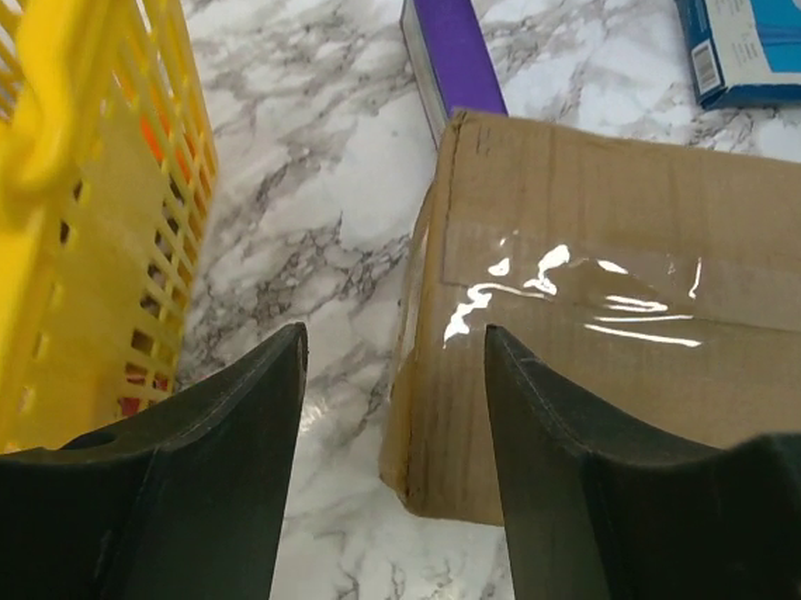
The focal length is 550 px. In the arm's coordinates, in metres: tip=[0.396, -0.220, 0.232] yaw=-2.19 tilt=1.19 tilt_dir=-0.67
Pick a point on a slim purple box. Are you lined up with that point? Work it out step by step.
Slim purple box: at (440, 27)
Spot straight below the gripper: (369, 399)
Offset right in the picture ~ 0.040 m
Offset up in the picture ~ 0.241 m
Picture right, in the arm's axes = (cos(yaw), sin(yaw)) = (cos(-2.19), sin(-2.19)) = (-0.580, -0.814)
Picture up, in the arm's axes = (-sin(yaw), cos(yaw)) = (0.814, -0.580)
Move = offset right * picture right + offset up * picture up = 0.040 * (-0.580, -0.814) + 0.241 * (0.814, -0.580) = (0.173, -0.172) m
Goal = tip + move = (0.396, -0.220) + (0.173, -0.172) = (0.569, -0.392) m
Length of the move = sqrt(0.173**2 + (-0.172)**2) = 0.244 m
Lined up (within 0.02 m)? 0.244 >= 0.02, so no
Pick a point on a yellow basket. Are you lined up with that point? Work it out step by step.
Yellow basket: at (79, 284)
Spot straight below the gripper: (369, 399)
Offset right in the picture ~ -0.101 m
Offset up in the picture ~ 0.023 m
Picture right, in the arm's axes = (cos(yaw), sin(yaw)) = (cos(-2.19), sin(-2.19)) = (-0.580, -0.814)
Picture up, in the arm's axes = (-sin(yaw), cos(yaw)) = (0.814, -0.580)
Move = offset right * picture right + offset up * picture up = -0.101 * (-0.580, -0.814) + 0.023 * (0.814, -0.580) = (0.077, 0.069) m
Goal = tip + move = (0.396, -0.220) + (0.077, 0.069) = (0.473, -0.151) m
Length of the move = sqrt(0.077**2 + 0.069**2) = 0.103 m
Lined up (within 0.02 m)? 0.103 >= 0.02, so no
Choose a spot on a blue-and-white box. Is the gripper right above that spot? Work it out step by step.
Blue-and-white box: at (772, 30)
Spot straight below the gripper: (369, 399)
Offset right in the picture ~ 0.307 m
Offset up in the picture ~ 0.281 m
Picture right, in the arm's axes = (cos(yaw), sin(yaw)) = (cos(-2.19), sin(-2.19)) = (-0.580, -0.814)
Picture up, in the arm's axes = (-sin(yaw), cos(yaw)) = (0.814, -0.580)
Move = offset right * picture right + offset up * picture up = 0.307 * (-0.580, -0.814) + 0.281 * (0.814, -0.580) = (0.051, -0.413) m
Goal = tip + move = (0.396, -0.220) + (0.051, -0.413) = (0.447, -0.633) m
Length of the move = sqrt(0.051**2 + (-0.413)**2) = 0.416 m
Lined up (within 0.02 m)? 0.416 >= 0.02, so no
